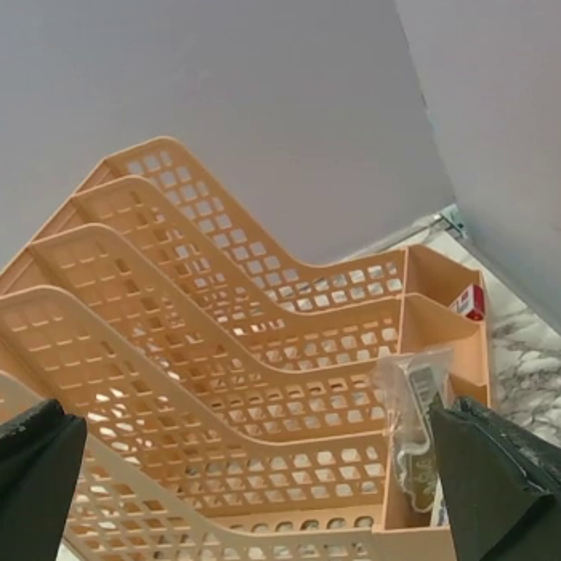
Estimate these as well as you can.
1. For alignment with the plastic packet @ (412, 422), is a rightward move of the end effector required?
(A) Yes (B) No
A
2. if the hand moves 69 millimetres straight ahead, does it still fall short of the plastic packet @ (412, 422)
(A) No (B) Yes
B
